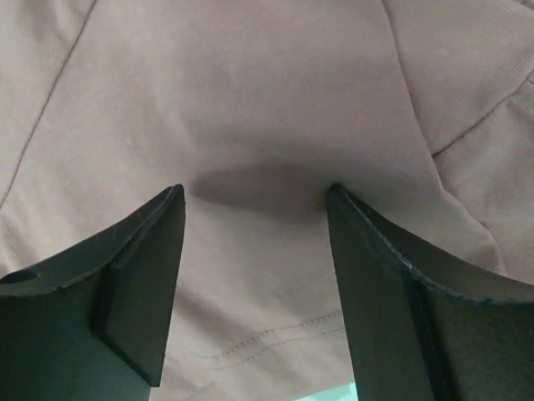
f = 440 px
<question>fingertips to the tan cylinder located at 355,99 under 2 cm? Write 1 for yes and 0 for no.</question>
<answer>Not in this picture</answer>
